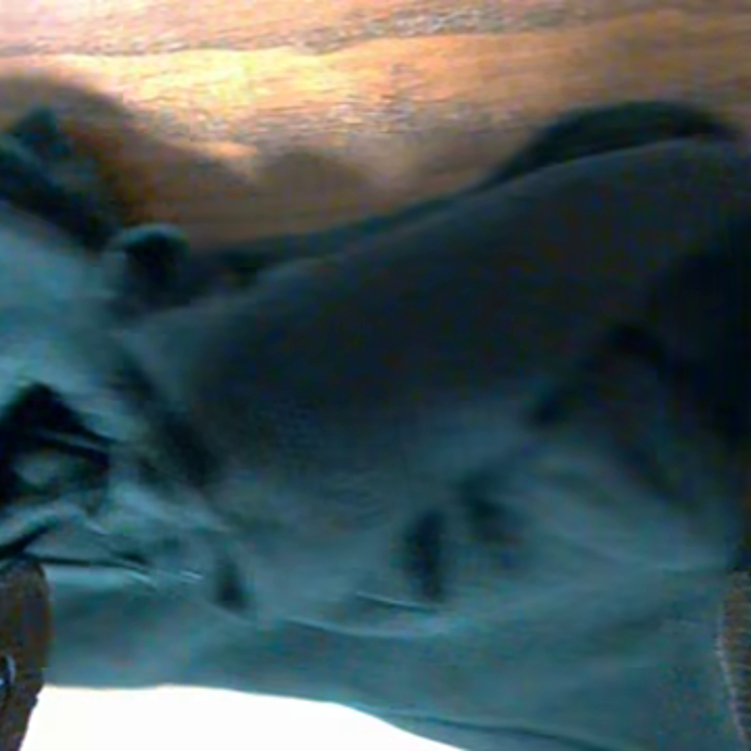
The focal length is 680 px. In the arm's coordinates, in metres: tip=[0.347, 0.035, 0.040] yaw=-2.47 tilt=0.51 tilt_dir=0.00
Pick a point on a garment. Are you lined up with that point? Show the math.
Garment: at (359, 449)
Where the gripper would land: (464, 531)
Error right in the picture ~ -0.018 m
Error up in the picture ~ 0.016 m
Picture right, in the arm's axes = (cos(yaw), sin(yaw)) = (cos(-2.47), sin(-2.47)) = (-0.783, -0.622)
Picture up, in the arm's axes = (-sin(yaw), cos(yaw)) = (0.622, -0.783)
Move = error right * picture right + error up * picture up = -0.018 * (-0.783, -0.622) + 0.016 * (0.622, -0.783) = (0.024, -0.001) m
New position = tip + move = (0.347, 0.035) + (0.024, -0.001) = (0.371, 0.034) m
Distance to move = sqrt(0.024**2 + (-0.001)**2) = 0.024 m
Lined up (within 0.02 m)? 0.024 >= 0.02, so no
